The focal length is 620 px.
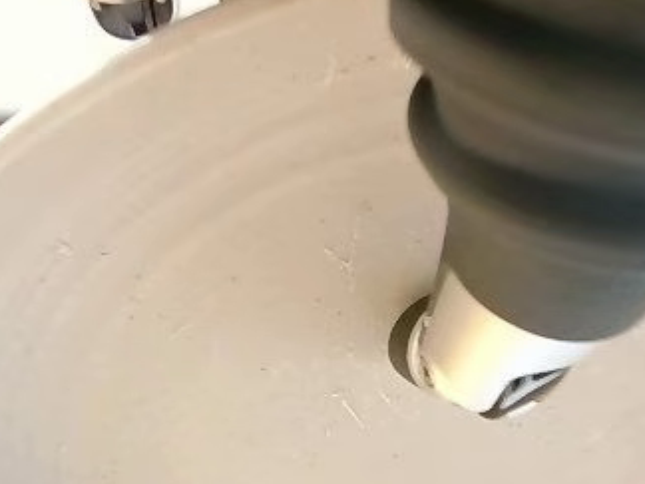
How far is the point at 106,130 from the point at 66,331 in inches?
1.70

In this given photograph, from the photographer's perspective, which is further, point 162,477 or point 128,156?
point 162,477

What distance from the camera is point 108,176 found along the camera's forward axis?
93mm

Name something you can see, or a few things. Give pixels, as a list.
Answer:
- plate [253, 469]

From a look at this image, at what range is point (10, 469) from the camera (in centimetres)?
11.9

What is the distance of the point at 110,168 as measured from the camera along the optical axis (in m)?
0.09

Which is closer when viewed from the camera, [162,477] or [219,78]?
[219,78]

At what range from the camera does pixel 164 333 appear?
4.74 inches

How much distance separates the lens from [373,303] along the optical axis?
129mm

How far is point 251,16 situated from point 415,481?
4.81 inches

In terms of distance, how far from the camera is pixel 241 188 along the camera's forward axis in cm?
9.9

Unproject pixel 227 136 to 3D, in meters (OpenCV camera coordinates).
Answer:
(-0.014, -0.015, 0.092)

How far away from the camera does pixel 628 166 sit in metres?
0.06

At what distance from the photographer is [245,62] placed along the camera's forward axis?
0.269 feet

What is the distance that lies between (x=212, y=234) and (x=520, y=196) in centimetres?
5.9

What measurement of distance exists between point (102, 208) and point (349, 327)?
0.06m

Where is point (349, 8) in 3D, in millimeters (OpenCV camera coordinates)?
(3, -29, 79)

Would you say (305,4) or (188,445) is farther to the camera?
(188,445)
